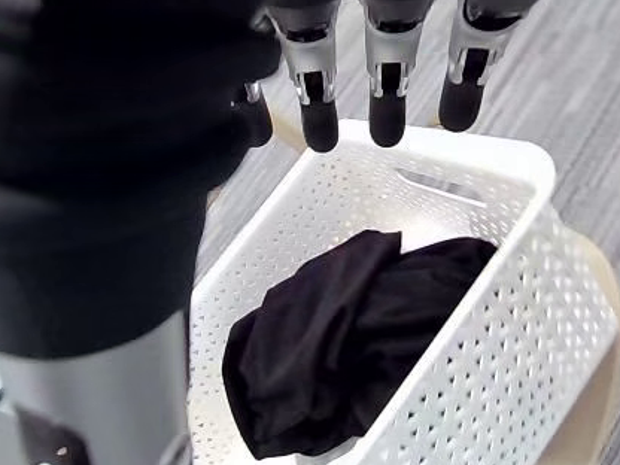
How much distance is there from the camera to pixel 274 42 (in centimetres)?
6.4

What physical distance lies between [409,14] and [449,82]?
4.5cm

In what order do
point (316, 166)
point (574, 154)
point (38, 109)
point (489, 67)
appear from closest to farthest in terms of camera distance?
point (38, 109) → point (489, 67) → point (316, 166) → point (574, 154)

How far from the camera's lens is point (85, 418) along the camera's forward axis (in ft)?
0.212

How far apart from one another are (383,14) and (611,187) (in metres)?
0.672

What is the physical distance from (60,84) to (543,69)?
3.190 ft

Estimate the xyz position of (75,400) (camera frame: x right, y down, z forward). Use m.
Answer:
(-0.030, 0.022, 0.063)

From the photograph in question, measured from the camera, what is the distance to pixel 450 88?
0.546 ft

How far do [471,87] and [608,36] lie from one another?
0.824 meters

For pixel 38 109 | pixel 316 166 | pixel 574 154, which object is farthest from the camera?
pixel 574 154

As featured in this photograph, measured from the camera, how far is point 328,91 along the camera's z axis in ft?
0.549

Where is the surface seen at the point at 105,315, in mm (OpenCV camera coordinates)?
(-25, 10, 59)

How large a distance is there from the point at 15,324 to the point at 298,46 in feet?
0.364

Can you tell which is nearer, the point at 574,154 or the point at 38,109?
the point at 38,109

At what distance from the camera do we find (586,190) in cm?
68.5

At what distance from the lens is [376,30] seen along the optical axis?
142mm

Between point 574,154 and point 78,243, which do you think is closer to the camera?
point 78,243

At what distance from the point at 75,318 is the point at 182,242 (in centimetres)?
1.5

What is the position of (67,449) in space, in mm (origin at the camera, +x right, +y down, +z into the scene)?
(-33, 29, 66)

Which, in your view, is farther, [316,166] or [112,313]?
[316,166]

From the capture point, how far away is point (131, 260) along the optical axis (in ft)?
0.189

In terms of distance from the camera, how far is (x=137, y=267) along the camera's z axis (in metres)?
0.058

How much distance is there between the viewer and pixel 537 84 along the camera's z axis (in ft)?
2.770
